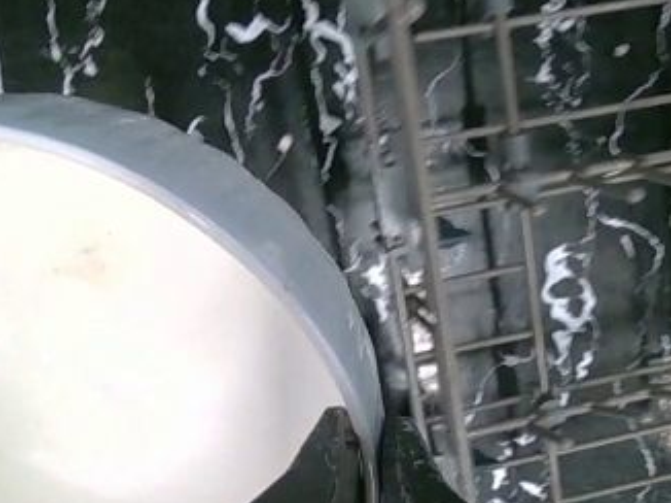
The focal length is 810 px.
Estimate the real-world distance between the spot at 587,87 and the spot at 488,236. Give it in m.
The distance is about 0.079 meters.

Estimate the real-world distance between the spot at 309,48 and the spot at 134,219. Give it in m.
The distance is about 0.196 meters.

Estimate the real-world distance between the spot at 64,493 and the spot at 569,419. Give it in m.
The distance is about 0.275 meters.

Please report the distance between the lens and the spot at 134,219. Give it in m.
I'd say 0.170 meters.

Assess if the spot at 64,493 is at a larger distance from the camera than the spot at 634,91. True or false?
false

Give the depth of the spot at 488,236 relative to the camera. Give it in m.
Approximately 0.369 meters.

